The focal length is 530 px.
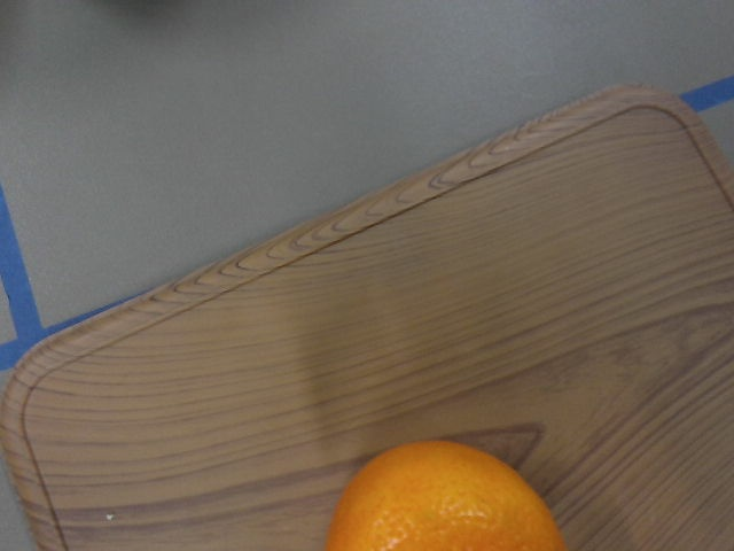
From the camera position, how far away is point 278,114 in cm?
22.2

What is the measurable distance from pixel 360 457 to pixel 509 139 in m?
0.132

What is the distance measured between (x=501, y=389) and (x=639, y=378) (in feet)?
0.164

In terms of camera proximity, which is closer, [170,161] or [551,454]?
[551,454]

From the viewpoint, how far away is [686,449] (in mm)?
187

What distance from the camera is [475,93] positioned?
0.728 feet

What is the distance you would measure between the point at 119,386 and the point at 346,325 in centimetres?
8.5

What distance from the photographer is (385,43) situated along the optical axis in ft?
0.744

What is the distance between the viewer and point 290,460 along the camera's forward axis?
0.617 feet

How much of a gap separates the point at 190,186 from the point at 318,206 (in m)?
0.053

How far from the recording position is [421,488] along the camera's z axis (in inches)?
5.78

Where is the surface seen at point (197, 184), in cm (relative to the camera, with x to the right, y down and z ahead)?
(-6.9, -3.8, 21.7)

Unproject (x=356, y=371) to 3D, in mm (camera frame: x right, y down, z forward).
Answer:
(-4, 34, 193)

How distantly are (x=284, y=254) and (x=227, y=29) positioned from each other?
4.17 inches

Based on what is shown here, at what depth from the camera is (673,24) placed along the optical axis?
224mm

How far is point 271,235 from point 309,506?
10.1 centimetres

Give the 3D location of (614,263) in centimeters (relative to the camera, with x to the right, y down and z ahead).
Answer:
(9.2, -0.6, 20.0)

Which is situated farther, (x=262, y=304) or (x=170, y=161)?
(x=170, y=161)

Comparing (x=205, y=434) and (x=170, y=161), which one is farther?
(x=170, y=161)

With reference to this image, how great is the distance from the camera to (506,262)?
0.655 ft

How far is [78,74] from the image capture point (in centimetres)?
22.6
